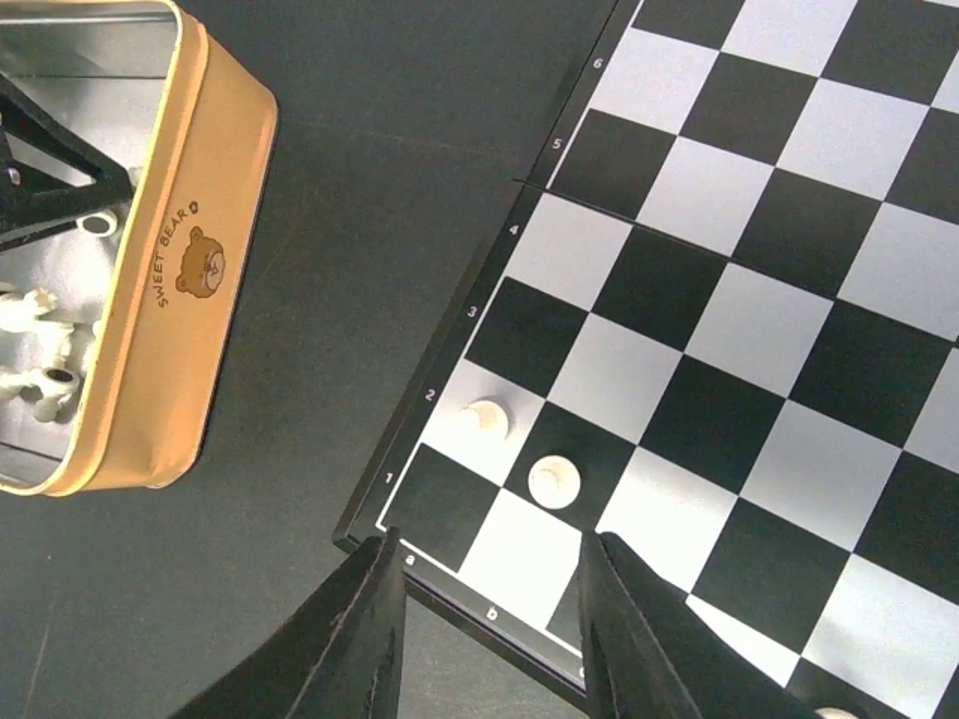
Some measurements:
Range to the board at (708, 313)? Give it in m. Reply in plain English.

The board at (708, 313) has a depth from the camera of 0.178 m.

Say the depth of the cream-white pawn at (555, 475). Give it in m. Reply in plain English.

From the viewpoint of this photo, the cream-white pawn at (555, 475) is 0.177 m away.

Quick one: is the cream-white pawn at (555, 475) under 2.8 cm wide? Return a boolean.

True

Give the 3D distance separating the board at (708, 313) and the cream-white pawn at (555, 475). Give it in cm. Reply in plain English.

The Euclidean distance from the board at (708, 313) to the cream-white pawn at (555, 475) measures 6.8 cm.

